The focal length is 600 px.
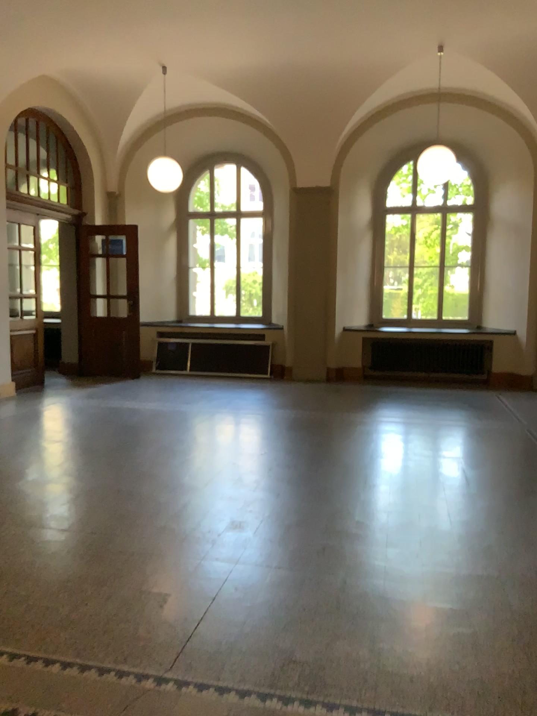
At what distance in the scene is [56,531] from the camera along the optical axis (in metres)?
3.70

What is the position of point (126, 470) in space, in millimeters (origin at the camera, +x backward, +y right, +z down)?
(-4992, -1176, 995)

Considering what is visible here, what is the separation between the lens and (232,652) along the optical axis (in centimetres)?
247

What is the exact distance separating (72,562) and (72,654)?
0.87m

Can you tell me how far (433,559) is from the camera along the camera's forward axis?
11.1ft

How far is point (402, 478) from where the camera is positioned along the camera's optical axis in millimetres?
4852

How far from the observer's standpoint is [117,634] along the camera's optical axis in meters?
2.60

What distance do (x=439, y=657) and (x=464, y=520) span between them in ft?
5.29

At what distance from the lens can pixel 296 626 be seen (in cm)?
267

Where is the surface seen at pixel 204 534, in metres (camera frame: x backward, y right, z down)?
(-3.70, -0.39, 1.13)

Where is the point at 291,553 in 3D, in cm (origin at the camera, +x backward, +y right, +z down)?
(-343, 13, 116)

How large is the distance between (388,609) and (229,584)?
0.80 metres

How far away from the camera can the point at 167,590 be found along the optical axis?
2994 millimetres

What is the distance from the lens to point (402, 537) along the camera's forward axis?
3688mm

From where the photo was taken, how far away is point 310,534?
12.2ft
